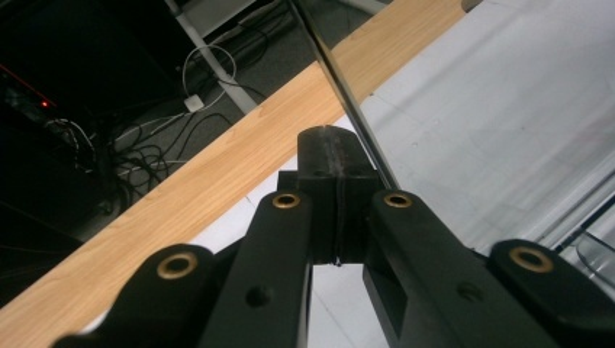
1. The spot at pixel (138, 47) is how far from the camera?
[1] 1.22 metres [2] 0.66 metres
1
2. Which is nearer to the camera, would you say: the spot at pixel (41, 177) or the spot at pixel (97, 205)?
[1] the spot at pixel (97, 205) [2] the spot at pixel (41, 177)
2
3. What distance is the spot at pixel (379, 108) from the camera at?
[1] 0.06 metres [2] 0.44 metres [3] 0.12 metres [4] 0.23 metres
4
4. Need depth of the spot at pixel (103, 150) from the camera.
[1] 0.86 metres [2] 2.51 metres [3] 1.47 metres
3
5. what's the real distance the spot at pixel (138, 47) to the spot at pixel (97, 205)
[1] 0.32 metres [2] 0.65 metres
2
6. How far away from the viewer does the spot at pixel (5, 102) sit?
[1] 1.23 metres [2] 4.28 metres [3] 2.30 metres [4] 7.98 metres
1
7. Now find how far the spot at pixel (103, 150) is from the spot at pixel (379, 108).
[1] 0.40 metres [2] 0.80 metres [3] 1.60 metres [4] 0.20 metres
3
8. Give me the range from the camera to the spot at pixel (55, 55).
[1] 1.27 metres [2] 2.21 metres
1
